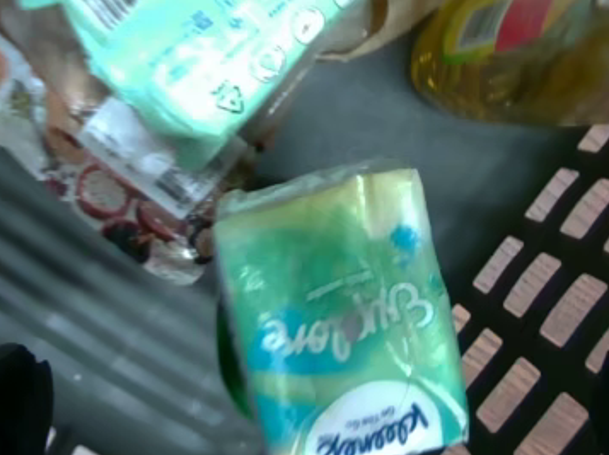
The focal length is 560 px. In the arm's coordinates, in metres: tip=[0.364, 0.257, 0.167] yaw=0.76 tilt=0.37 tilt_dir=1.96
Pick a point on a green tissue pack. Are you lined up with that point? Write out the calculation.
Green tissue pack: pixel (336, 324)
Spot straight below the gripper: (278, 310)
Offset right in the image: about 0.014 m
Offset up in the image: about -0.004 m
Image right, in the arm's axes = (cos(yaw), sin(yaw)) = (cos(0.76), sin(0.76)) = (0.725, 0.689)
Image up, in the arm's axes = (-sin(yaw), cos(yaw)) = (-0.689, 0.725)
Move = offset right * image right + offset up * image up = 0.014 * (0.725, 0.689) + (-0.004) * (-0.689, 0.725) = (0.013, 0.007) m
New position = tip + move = (0.364, 0.257) + (0.013, 0.007) = (0.377, 0.264) m
Distance to move = sqrt(0.013^2 + 0.007^2) = 0.015 m
Lined up (within 0.02 m)? 0.015 < 0.02, so yes
